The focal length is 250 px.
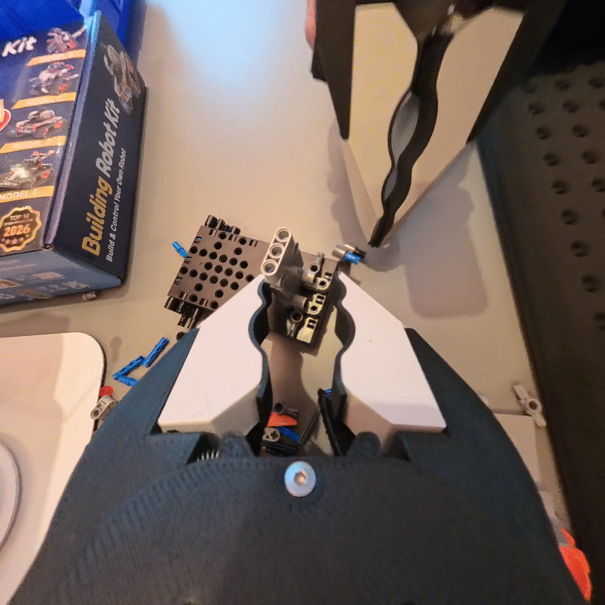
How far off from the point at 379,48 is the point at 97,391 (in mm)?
255

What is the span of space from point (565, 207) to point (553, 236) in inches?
0.85

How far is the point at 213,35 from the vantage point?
278 millimetres

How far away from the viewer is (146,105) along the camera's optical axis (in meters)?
0.26

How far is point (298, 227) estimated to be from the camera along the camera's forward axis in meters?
0.20

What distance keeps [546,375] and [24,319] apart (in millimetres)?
376

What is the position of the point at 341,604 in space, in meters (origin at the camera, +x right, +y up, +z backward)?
(0.005, -0.043, -0.036)

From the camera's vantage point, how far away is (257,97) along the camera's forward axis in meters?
0.24

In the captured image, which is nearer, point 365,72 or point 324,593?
point 324,593

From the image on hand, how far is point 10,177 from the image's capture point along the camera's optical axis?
0.17m

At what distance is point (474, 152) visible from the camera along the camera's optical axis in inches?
7.88

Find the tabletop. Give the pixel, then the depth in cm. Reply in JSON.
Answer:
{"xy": [235, 137], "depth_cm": 23.5}

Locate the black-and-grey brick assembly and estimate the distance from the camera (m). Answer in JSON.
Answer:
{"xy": [304, 294], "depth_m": 0.155}

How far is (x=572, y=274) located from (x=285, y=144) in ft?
0.74

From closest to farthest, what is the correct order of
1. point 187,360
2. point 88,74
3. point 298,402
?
point 187,360, point 298,402, point 88,74

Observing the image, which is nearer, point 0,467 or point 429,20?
point 429,20

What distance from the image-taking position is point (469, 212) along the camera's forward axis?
0.615 feet

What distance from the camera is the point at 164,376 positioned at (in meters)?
0.07

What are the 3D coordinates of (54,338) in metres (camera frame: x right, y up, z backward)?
(-0.194, -0.028, -0.198)
